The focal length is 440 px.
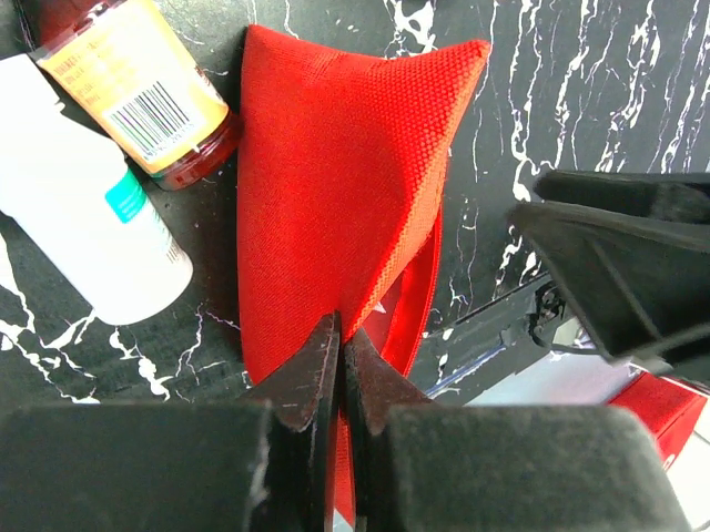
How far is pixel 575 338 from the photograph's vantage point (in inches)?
21.06

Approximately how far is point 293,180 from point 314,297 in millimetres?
43

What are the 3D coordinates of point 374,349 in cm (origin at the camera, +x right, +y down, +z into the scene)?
(0.7, 2.0, 10.9)

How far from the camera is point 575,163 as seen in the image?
38.9cm

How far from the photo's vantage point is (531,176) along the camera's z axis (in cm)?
36.2

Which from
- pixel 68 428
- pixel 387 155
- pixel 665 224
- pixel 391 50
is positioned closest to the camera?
pixel 68 428

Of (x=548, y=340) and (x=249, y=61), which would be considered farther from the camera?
(x=548, y=340)

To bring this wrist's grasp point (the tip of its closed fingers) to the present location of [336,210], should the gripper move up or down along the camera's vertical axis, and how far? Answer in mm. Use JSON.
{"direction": "up", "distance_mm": 38}

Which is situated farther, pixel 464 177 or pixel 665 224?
pixel 464 177

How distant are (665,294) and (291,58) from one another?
0.561 ft

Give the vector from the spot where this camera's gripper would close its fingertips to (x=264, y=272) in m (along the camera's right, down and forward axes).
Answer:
(-0.032, -0.018, 0.030)

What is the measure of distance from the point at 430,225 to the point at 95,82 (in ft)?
0.39

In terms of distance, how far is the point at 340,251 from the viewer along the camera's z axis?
0.457 ft

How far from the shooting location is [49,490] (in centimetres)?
3.0

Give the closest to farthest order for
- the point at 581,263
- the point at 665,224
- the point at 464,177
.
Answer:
the point at 665,224
the point at 581,263
the point at 464,177

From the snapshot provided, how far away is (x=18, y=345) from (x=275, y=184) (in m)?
0.15

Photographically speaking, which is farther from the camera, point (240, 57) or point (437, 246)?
point (240, 57)

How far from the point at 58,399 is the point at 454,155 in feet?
0.91

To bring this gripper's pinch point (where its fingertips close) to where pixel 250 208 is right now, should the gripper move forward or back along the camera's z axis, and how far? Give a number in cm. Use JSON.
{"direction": "forward", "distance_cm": 3.4}

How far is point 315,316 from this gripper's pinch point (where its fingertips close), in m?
0.01

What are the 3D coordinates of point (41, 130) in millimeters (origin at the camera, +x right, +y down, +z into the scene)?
(-101, -46, 143)

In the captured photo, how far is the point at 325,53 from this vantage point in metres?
0.15

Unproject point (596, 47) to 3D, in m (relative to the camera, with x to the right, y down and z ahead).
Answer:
(0.195, -0.174, 0.336)

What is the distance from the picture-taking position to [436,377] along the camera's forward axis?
417 mm

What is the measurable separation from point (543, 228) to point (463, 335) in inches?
9.19

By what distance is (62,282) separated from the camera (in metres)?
0.20

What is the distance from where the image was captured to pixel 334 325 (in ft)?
0.43
